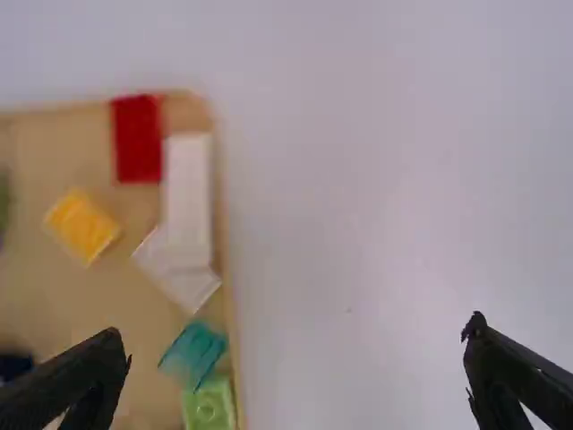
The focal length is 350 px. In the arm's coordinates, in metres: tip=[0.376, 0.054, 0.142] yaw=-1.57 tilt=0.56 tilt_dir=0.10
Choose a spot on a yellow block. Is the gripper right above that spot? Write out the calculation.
Yellow block: pixel (83, 225)
Going straight down, the gripper lands at: (310, 286)
Offset right in the picture ≈ -0.164 m
Offset up in the picture ≈ 0.046 m
Picture right, in the arm's axes = (cos(yaw), sin(yaw)) = (cos(-1.57), sin(-1.57)) = (0.001, -1.000)
Picture up, in the arm's axes = (-sin(yaw), cos(yaw)) = (1.000, 0.001)
Move = offset right * picture right + offset up * picture up = -0.164 * (0.001, -1.000) + 0.046 * (1.000, 0.001) = (0.046, 0.164) m
New position = tip + move = (0.376, 0.054) + (0.046, 0.164) = (0.422, 0.218) m
Distance to move = sqrt(0.046^2 + 0.164^2) = 0.170 m
Lined up (within 0.02 m)? 0.170 >= 0.02, so no
